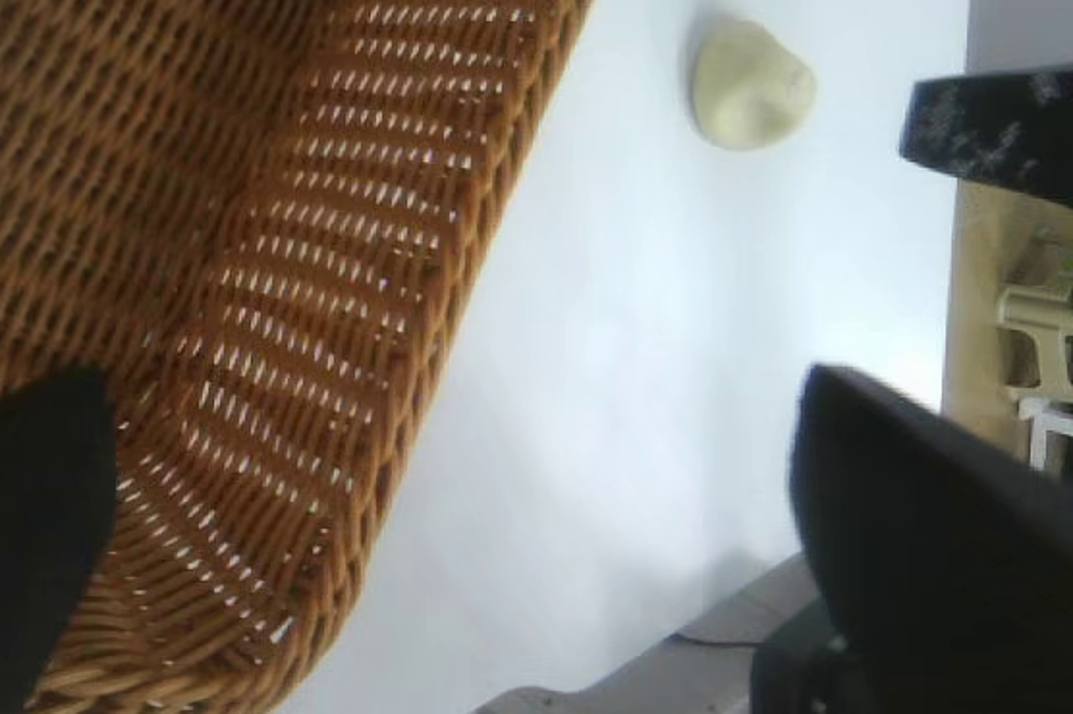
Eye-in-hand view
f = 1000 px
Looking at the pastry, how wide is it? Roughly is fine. ~56 mm.
